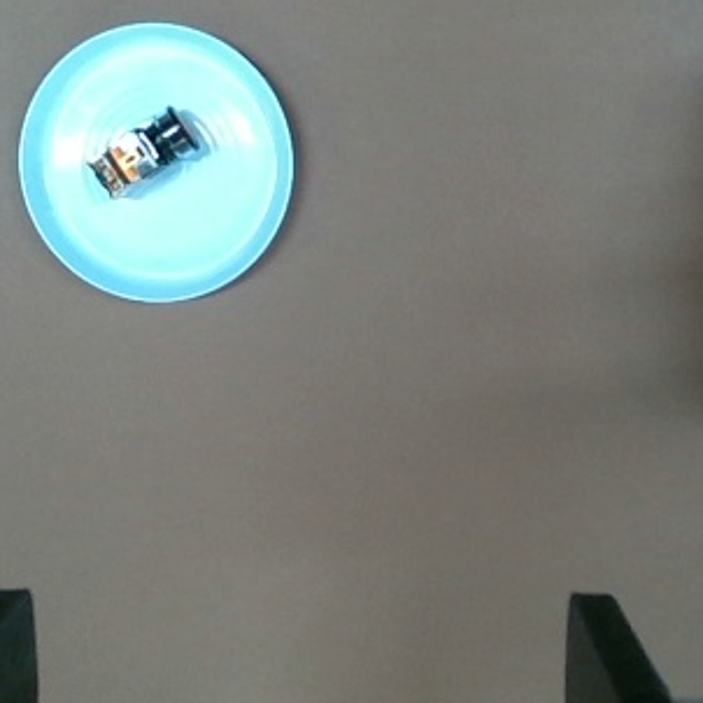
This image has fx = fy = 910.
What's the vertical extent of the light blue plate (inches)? 0.6 in
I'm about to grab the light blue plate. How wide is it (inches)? 7.2 in
